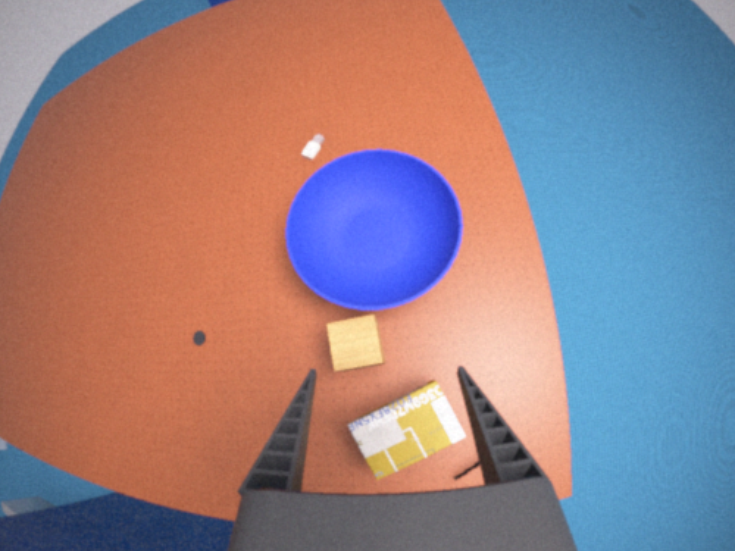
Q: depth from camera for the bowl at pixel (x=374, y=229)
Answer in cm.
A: 37.1 cm
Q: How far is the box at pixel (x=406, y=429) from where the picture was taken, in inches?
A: 10.5 in
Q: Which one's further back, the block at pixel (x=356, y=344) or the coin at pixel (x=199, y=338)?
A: the coin
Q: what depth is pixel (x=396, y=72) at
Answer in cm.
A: 45.1 cm
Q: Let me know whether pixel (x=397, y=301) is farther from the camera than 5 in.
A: yes
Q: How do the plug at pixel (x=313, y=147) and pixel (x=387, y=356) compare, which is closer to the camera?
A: pixel (x=387, y=356)
